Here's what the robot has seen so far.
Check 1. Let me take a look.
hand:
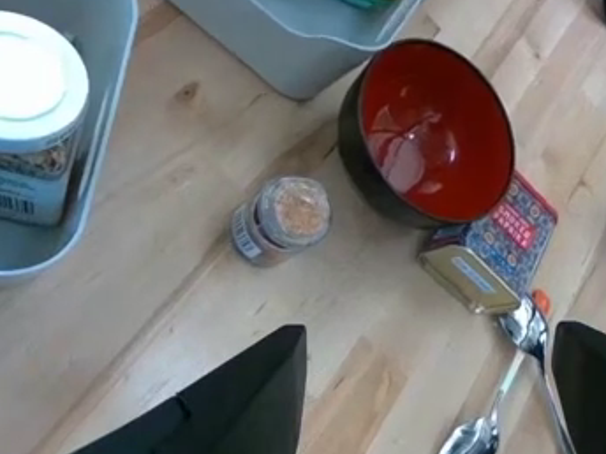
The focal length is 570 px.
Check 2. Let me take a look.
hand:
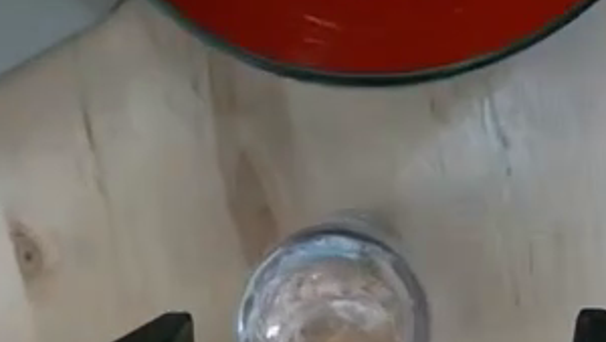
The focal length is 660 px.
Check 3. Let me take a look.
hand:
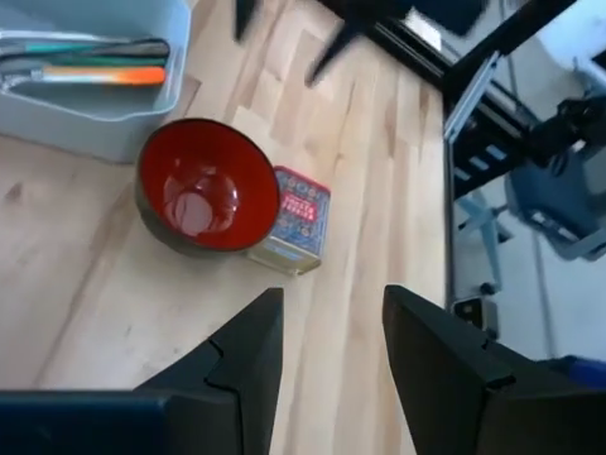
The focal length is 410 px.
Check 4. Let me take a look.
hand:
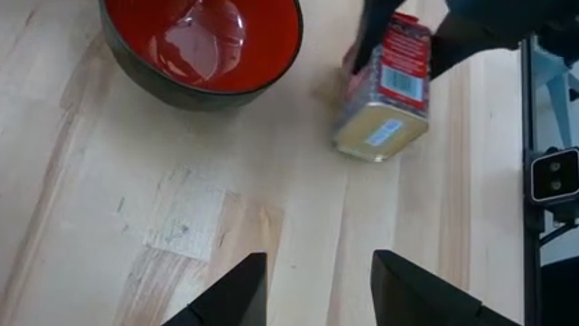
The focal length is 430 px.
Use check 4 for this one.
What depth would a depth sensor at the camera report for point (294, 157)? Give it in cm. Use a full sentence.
Point (294, 157) sits 31 centimetres from the camera.
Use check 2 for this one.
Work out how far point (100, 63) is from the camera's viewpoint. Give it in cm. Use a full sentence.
Measured from the camera, point (100, 63) is 19 centimetres away.
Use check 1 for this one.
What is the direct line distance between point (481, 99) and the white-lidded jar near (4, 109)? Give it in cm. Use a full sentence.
As the crow flies, point (481, 99) to the white-lidded jar near (4, 109) is 27 centimetres.
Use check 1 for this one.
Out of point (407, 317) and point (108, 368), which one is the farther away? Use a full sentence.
Of point (407, 317) and point (108, 368), the more remote from the camera is point (407, 317).
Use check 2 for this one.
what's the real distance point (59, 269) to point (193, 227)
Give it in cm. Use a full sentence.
Taking depth into account, point (59, 269) and point (193, 227) are 4 centimetres apart.
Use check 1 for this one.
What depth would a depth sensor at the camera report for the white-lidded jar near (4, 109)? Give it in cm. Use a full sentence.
The range from the camera to the white-lidded jar near (4, 109) is 19 centimetres.
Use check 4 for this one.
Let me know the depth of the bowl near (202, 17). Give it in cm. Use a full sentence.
The distance from the camera to the bowl near (202, 17) is 28 centimetres.
